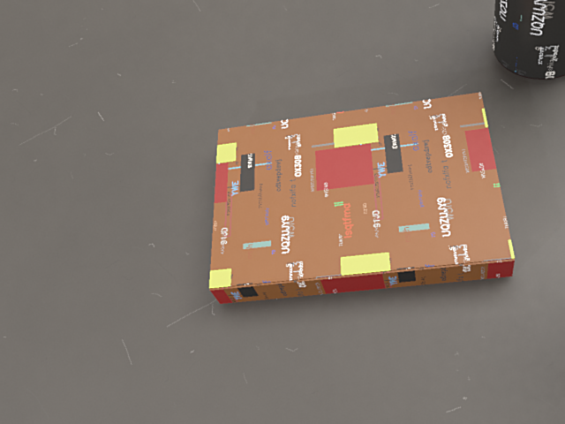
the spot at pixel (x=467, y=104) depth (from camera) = 437 millimeters
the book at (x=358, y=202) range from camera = 418 millimeters
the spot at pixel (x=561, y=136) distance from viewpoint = 436 millimeters
